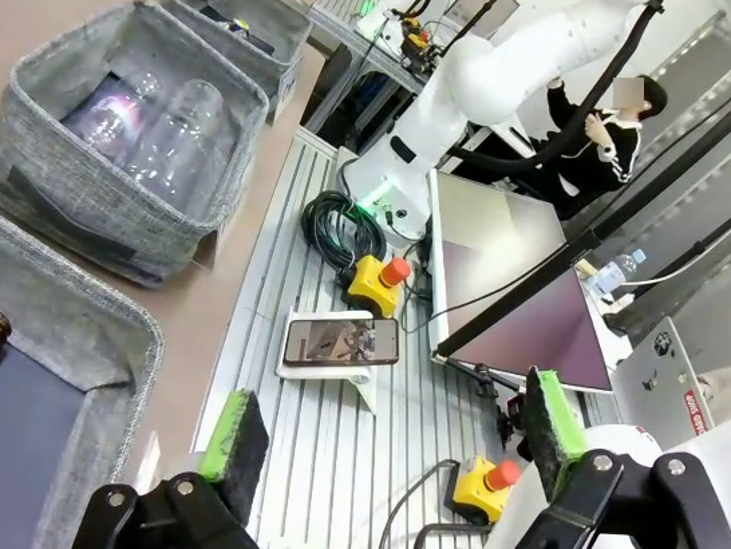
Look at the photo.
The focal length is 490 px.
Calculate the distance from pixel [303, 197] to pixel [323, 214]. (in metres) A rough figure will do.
0.06 metres

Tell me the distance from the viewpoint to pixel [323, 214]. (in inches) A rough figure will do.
32 inches

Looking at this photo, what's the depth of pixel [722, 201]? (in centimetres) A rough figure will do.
226 centimetres

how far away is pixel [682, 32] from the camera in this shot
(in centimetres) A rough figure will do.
275 centimetres

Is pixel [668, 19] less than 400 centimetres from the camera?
Yes

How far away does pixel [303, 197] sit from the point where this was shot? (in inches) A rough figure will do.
34 inches

